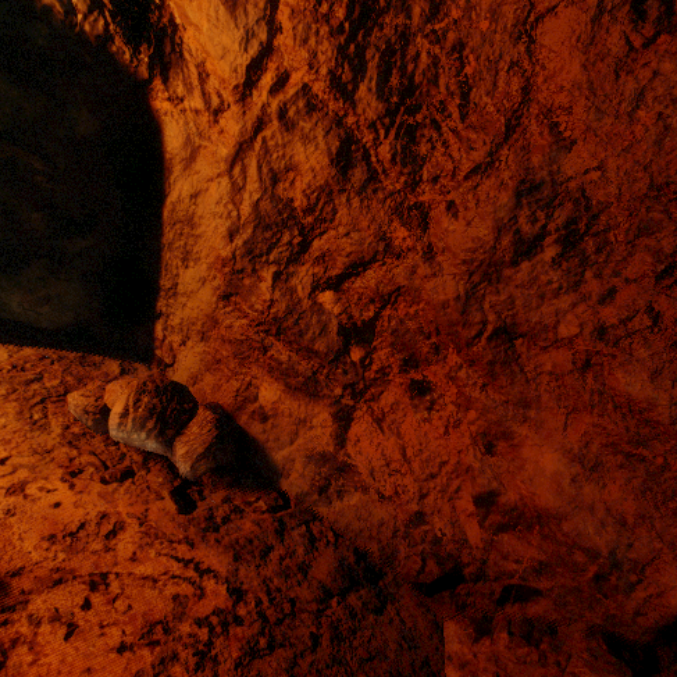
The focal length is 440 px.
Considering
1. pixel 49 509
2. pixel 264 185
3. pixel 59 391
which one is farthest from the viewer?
pixel 59 391

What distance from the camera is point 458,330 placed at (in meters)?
1.42

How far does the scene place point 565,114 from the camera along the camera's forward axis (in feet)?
4.09

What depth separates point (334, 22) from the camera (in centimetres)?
138

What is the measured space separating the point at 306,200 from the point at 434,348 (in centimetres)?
67

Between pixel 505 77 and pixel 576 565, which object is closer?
pixel 576 565

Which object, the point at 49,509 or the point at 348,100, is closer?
the point at 49,509

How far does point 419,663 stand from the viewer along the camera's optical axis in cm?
121

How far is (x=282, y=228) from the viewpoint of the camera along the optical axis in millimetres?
1575

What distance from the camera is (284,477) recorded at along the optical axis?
1687 millimetres

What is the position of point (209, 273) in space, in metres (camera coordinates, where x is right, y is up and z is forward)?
(-0.52, 0.27, 1.75)

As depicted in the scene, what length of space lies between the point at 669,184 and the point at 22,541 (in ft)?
6.19

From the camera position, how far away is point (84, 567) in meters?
1.15

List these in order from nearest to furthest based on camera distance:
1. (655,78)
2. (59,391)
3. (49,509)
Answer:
(655,78)
(49,509)
(59,391)

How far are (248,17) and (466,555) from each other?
186cm

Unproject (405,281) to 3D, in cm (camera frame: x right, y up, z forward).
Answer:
(22, 19, 147)

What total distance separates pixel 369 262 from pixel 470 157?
0.45 m

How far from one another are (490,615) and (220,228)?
4.96 ft

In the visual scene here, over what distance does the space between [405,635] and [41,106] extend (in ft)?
7.25

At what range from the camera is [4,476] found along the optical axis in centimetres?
132

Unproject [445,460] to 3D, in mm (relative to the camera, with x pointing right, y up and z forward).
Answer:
(332, -375, 1439)

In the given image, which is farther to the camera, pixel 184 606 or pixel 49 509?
pixel 49 509

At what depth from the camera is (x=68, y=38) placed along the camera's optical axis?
152cm
